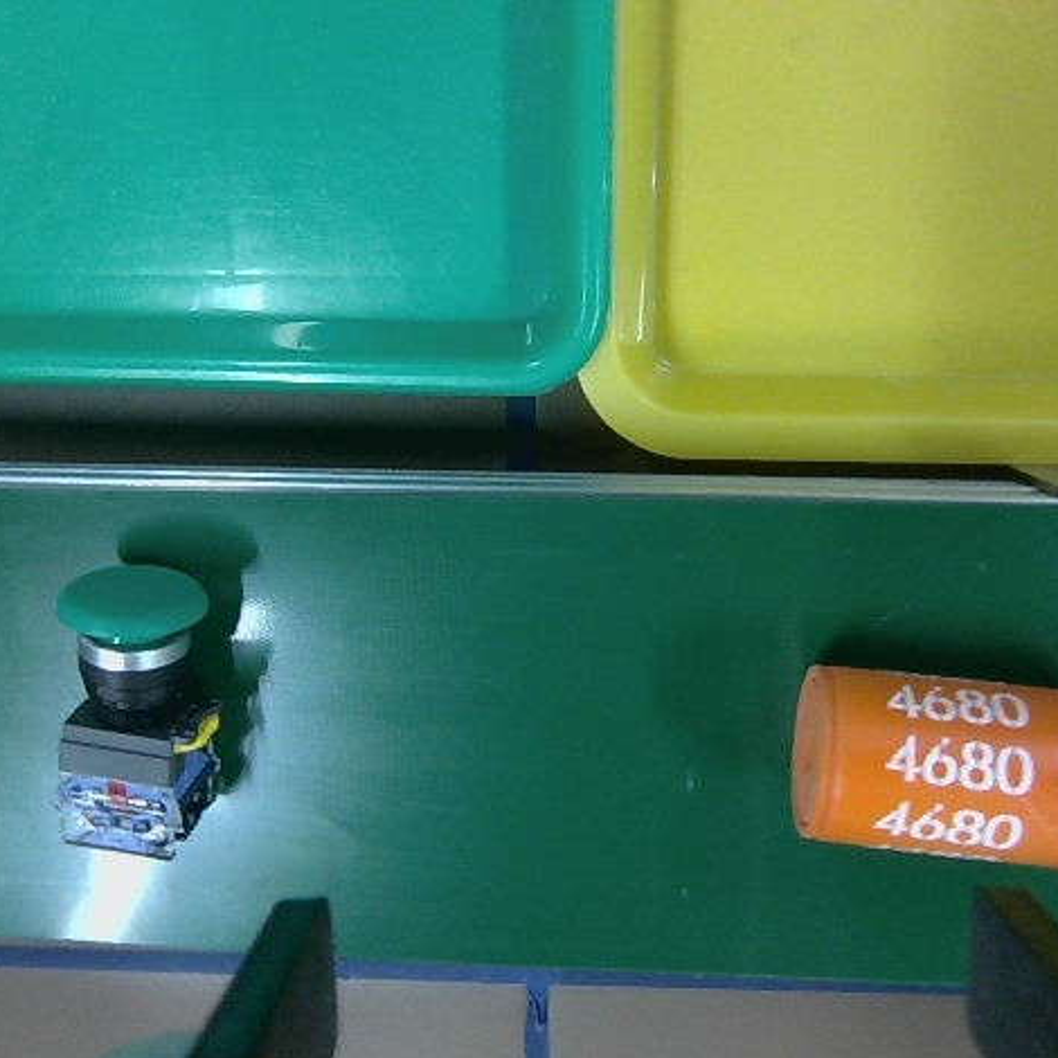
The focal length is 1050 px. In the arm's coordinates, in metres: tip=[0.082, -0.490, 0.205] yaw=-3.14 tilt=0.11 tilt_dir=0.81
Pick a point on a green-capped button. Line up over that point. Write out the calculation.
Green-capped button: at (120, 606)
Where the gripper would land: (646, 650)
Gap right in the picture ≈ -0.145 m
Gap up in the picture ≈ 0.017 m
Picture right, in the arm's axes = (cos(yaw), sin(yaw)) = (cos(-3.14), sin(-3.14)) = (-1.000, -0.002)
Picture up, in the arm's axes = (-sin(yaw), cos(yaw)) = (0.002, -1.000)
Move = gap right × picture right + gap up × picture up = -0.145 × (-1.000, -0.002) + 0.017 × (0.002, -1.000) = (0.145, -0.017) m
Target = tip + move = (0.082, -0.490) + (0.145, -0.017) = (0.227, -0.507) m
Length of the move = √(0.145² + (-0.017)²) = 0.146 m
Already lined up (within 0.02 m)? 0.146 ≥ 0.02, so no
